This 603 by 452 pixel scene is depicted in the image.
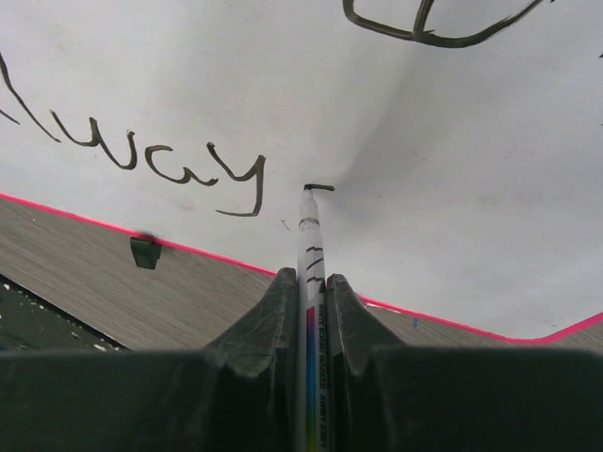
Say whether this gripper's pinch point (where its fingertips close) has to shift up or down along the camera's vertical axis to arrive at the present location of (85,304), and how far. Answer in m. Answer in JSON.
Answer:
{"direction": "down", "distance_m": 0.044}

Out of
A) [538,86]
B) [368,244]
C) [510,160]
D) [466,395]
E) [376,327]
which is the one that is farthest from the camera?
[368,244]

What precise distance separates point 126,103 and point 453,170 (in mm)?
136

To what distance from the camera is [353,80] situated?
0.132 meters

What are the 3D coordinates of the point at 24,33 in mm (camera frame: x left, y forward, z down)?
(102, 156, -71)

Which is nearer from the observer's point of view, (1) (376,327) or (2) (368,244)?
(1) (376,327)

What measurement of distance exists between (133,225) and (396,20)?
21.8 centimetres

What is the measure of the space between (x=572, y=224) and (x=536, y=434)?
0.161 meters

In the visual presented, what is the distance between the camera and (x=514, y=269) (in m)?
0.198

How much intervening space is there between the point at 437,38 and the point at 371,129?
0.136ft

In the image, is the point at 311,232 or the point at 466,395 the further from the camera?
the point at 311,232

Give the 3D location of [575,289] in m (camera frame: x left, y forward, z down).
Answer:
(-0.140, 0.199, 0.032)

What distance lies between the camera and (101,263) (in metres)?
0.325

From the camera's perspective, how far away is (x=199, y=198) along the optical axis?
223 millimetres

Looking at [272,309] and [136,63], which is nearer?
[272,309]

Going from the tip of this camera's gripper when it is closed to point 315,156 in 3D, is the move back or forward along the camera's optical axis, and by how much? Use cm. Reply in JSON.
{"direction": "forward", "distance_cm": 1.9}

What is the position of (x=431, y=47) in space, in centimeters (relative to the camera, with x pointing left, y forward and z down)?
(-3.7, 11.5, -5.1)

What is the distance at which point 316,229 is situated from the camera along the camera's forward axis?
161 millimetres

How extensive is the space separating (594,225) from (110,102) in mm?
205

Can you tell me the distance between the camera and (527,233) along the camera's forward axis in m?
0.172

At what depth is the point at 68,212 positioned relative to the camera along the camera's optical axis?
280mm

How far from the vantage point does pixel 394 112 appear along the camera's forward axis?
0.138m

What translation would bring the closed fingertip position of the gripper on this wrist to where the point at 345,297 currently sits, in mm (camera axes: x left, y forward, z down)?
(-8, -36, 0)

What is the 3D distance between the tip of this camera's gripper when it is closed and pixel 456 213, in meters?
0.072

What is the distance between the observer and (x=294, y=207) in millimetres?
205

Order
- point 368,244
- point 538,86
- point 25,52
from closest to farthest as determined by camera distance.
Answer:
point 538,86, point 25,52, point 368,244

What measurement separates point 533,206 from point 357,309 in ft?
0.325
